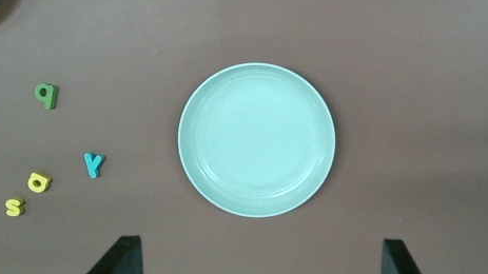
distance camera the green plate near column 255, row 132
about 53.4 centimeters
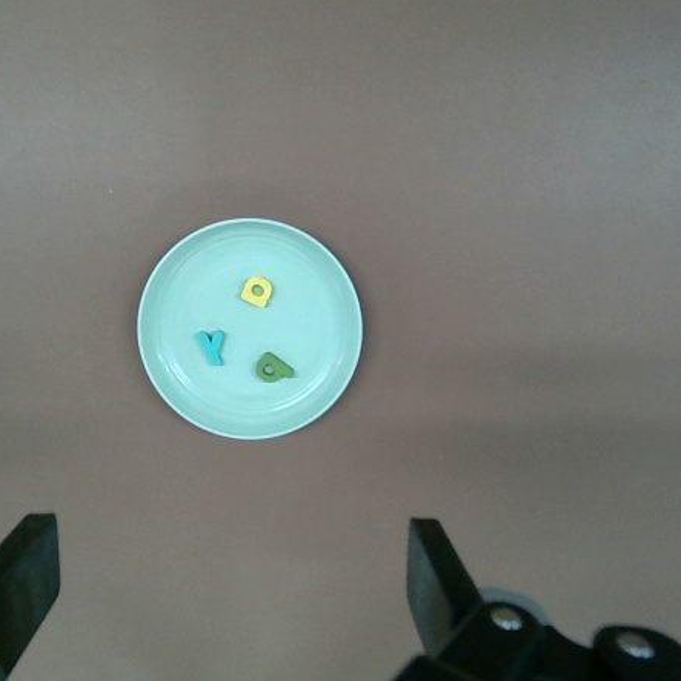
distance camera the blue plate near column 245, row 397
about 55.7 centimeters
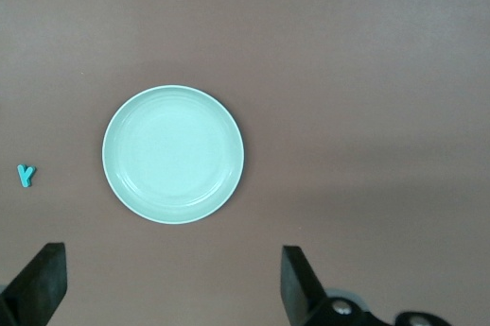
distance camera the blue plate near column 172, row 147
about 53.3 centimeters
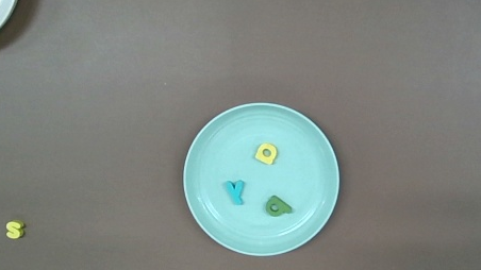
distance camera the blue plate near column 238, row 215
about 55.5 centimeters
